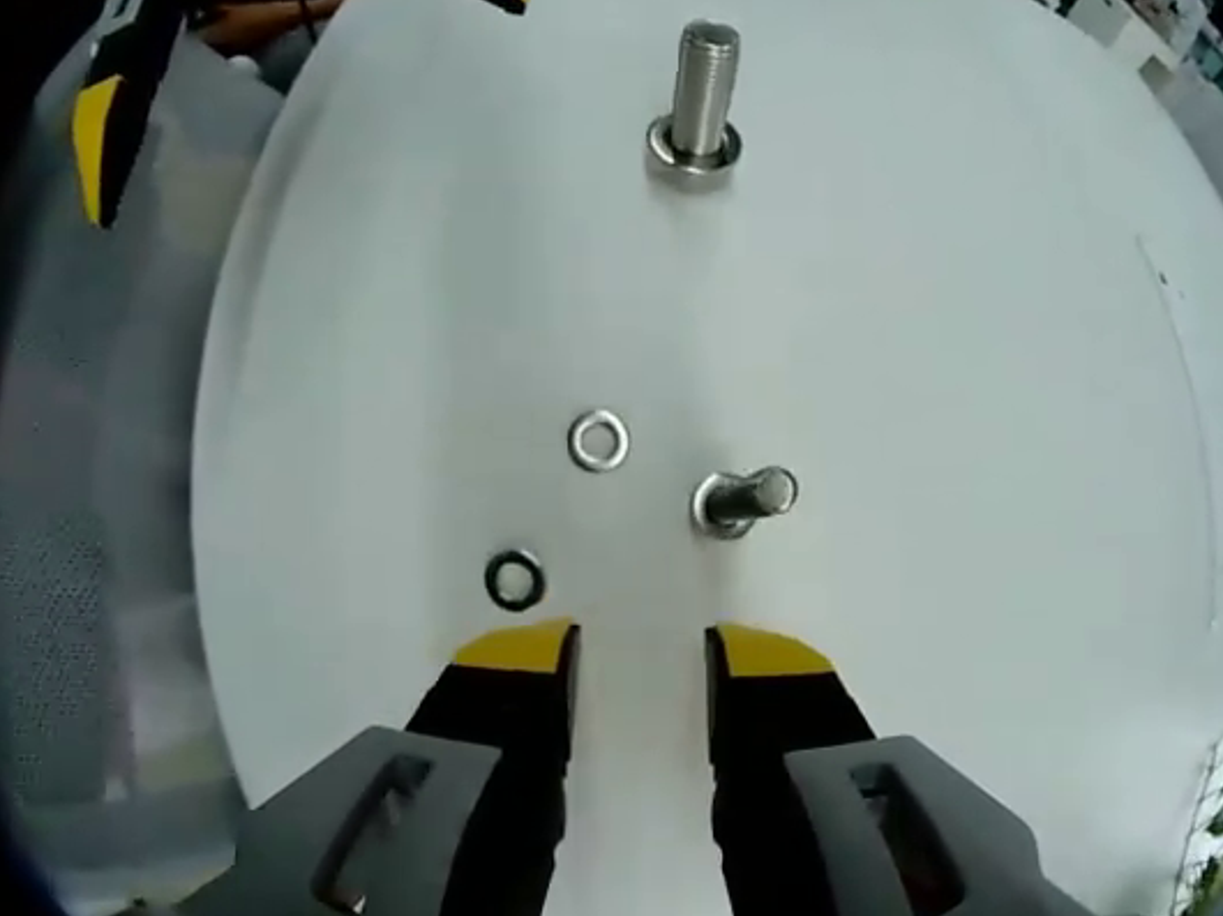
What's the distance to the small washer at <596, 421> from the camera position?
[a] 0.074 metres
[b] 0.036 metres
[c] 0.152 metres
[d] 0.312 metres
[c] 0.152 metres
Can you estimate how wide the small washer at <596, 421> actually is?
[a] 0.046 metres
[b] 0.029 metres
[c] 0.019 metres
[c] 0.019 metres
